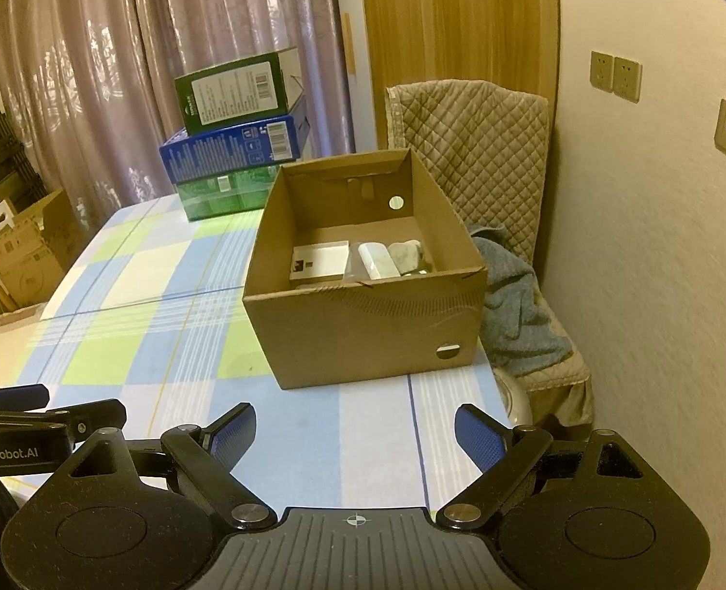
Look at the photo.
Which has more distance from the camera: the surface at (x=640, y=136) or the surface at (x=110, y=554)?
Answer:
The surface at (x=640, y=136)
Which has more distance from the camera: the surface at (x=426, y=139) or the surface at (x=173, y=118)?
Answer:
The surface at (x=173, y=118)
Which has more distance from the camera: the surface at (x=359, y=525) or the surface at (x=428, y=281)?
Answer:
The surface at (x=428, y=281)
